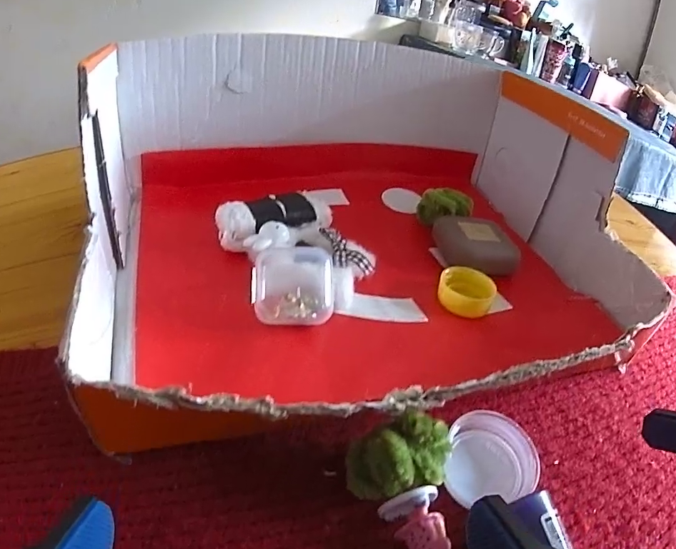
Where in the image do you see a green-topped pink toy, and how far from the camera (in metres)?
[399, 461], 0.124 metres

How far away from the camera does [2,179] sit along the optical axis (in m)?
0.31

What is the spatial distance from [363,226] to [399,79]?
0.12 meters

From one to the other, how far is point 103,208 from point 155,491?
14.0 centimetres

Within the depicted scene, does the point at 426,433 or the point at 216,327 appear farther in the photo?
the point at 216,327

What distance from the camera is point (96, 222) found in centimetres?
17.6

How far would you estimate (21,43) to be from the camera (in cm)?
86.0

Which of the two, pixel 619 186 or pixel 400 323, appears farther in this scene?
pixel 619 186

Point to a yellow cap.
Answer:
(467, 291)

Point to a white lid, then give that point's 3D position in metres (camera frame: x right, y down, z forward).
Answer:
(491,459), at (0.062, 0.069, 0.154)

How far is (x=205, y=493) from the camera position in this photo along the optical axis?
0.422ft

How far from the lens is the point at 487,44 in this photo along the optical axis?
1.20 metres

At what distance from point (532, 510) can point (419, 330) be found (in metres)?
0.10

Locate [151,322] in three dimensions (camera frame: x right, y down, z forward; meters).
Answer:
(-0.083, 0.019, 0.181)

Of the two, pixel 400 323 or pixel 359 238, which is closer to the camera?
pixel 400 323

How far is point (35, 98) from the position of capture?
980 millimetres

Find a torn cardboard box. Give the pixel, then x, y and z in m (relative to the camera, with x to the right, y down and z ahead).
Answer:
(452,390), at (0.035, 0.034, 0.126)

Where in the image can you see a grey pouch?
(476, 244)

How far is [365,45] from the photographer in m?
0.28

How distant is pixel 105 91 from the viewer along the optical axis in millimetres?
185

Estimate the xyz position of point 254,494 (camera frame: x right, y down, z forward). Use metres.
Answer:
(-0.027, 0.073, 0.132)

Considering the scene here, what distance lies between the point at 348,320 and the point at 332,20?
1.28 metres

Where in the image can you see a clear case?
[293,287]
